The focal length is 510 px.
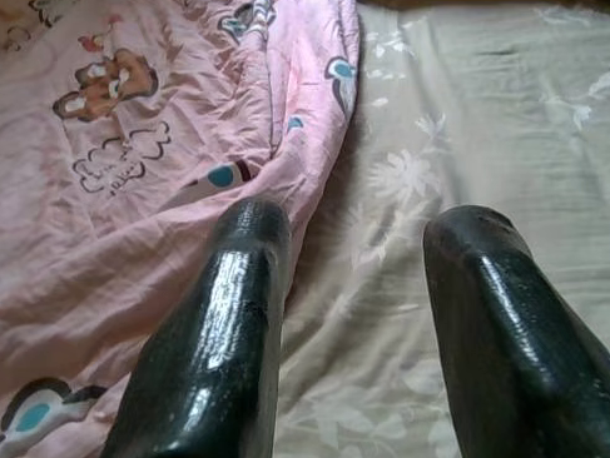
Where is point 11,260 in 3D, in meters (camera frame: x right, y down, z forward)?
(-0.327, 0.035, 0.570)

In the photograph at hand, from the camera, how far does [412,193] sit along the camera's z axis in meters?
0.568

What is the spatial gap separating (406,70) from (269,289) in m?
0.739

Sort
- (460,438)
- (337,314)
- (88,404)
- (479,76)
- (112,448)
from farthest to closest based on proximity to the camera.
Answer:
(479,76), (337,314), (88,404), (460,438), (112,448)

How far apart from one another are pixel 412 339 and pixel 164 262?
0.761ft

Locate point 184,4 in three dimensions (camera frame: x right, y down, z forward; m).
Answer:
(-0.247, -0.461, 1.009)

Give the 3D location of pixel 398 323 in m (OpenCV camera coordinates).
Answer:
(0.085, 0.086, 0.463)

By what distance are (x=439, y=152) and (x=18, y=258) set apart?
0.505 metres

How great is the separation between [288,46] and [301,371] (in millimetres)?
542

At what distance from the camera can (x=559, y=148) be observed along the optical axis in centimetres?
59.1

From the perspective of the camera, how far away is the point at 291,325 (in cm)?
47.3

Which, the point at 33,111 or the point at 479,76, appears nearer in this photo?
the point at 479,76

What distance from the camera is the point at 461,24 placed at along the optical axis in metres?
0.817

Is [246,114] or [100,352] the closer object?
[100,352]

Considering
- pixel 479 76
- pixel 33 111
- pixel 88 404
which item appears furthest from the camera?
pixel 33 111

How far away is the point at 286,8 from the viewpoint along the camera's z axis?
2.935 feet

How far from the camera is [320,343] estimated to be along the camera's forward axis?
17.98 inches

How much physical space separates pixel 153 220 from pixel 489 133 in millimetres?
421

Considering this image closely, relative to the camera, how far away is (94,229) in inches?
23.15

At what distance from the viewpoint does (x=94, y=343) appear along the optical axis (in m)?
0.435

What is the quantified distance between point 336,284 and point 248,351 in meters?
0.439

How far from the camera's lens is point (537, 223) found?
519 millimetres

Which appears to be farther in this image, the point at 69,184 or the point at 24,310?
the point at 69,184
